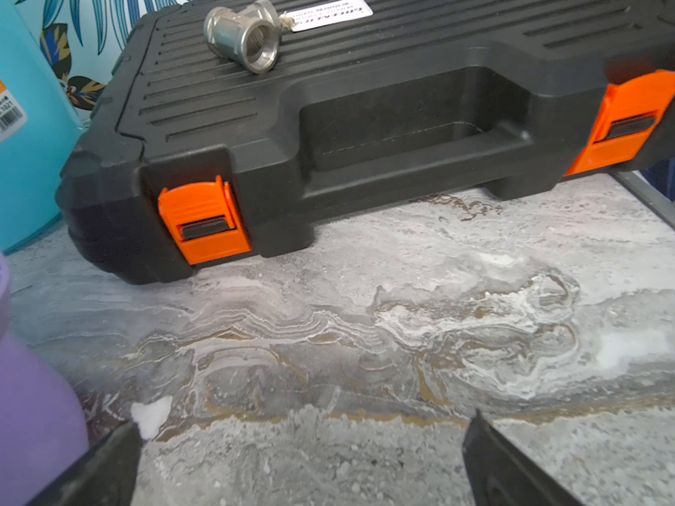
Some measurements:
Prompt: Say whether the spot at pixel (x=143, y=432) sits closer to the lens than the spot at pixel (x=504, y=254) does.
a. Yes
b. No
Response: a

Prompt: Tell me the distance from the viewpoint to the small metal fitting at (x=245, y=34).
a. 153 centimeters
b. 75 centimeters
c. 37 centimeters
d. 18 centimeters
Response: d

Prompt: Can you tell me which is farther away, the spot at pixel (x=614, y=388) or the spot at pixel (x=640, y=33)?
a. the spot at pixel (x=614, y=388)
b. the spot at pixel (x=640, y=33)
Response: b

Prompt: From the small metal fitting at (x=245, y=34), how far is the spot at pixel (x=614, y=388)?
a. 24 centimeters
b. 74 centimeters
c. 132 centimeters
d. 42 centimeters
Response: a

Prompt: Find the distance between the spot at pixel (x=640, y=33) and the spot at pixel (x=504, y=254).
a. 12 centimeters
b. 24 centimeters
Response: a

Prompt: Estimate the distance between the camera and the spot at pixel (x=509, y=174).
a. 10 centimeters
b. 5 centimeters
c. 20 centimeters
Response: c

